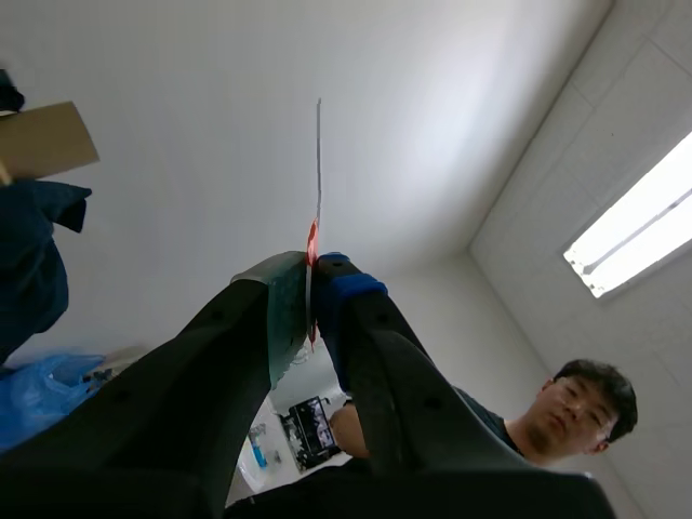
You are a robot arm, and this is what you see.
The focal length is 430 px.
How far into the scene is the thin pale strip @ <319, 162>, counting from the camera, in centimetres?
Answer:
About 140.7 centimetres
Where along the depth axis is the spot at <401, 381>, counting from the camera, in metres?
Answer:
About 0.071 metres
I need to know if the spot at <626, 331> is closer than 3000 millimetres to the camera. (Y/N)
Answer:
Y
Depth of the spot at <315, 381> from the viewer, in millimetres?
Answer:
About 2601 millimetres
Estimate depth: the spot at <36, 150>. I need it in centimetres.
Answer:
About 48.9 centimetres
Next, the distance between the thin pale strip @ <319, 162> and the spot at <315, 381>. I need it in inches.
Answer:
About 63.5 inches
